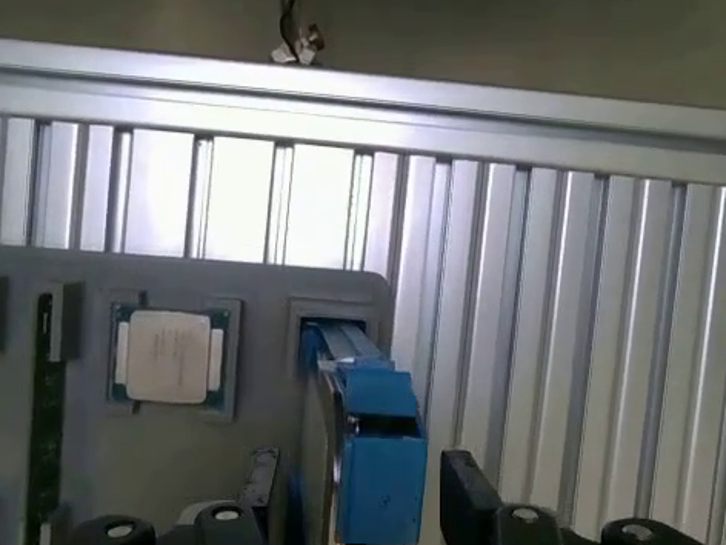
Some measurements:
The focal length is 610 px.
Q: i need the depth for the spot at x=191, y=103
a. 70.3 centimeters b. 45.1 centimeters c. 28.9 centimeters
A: c
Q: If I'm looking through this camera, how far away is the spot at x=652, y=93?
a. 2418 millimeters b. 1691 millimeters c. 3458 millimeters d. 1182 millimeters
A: d
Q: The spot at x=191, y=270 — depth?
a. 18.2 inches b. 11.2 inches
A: b
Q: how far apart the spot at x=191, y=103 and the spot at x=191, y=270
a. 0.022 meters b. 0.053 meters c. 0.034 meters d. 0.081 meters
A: d
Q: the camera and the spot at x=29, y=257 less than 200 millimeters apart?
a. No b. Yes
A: a
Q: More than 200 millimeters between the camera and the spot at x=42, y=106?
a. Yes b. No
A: a
